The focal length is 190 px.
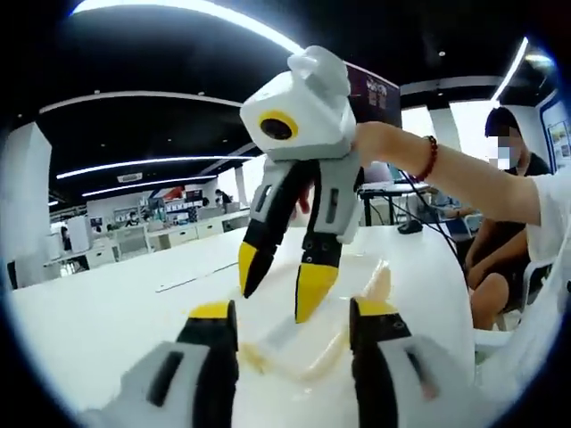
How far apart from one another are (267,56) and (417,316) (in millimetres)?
2692

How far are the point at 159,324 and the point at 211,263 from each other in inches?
12.79

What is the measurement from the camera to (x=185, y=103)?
7.436 ft

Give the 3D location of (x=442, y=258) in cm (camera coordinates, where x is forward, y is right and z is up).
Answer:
(28.5, 31.5, -9.3)

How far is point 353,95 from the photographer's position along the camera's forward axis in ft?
2.344

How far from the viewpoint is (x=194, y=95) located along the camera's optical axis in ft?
6.795

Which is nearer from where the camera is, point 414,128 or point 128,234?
point 128,234

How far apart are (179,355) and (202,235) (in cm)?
237.9

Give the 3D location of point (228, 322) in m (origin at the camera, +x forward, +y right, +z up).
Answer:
(0.078, -0.030, -0.054)

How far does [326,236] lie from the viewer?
126mm

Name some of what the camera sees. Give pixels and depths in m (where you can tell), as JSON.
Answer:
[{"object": "seated person", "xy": [502, 247]}, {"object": "storage box", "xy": [308, 352], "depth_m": 0.162}]

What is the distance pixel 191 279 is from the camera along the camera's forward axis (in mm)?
414

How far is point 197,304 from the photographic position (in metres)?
0.289

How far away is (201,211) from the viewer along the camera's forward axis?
11.313 feet

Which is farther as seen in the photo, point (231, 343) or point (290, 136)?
point (290, 136)

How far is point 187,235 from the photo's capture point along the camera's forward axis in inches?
79.25

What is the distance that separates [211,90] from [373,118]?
96.51 inches

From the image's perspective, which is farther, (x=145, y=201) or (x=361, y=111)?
(x=145, y=201)
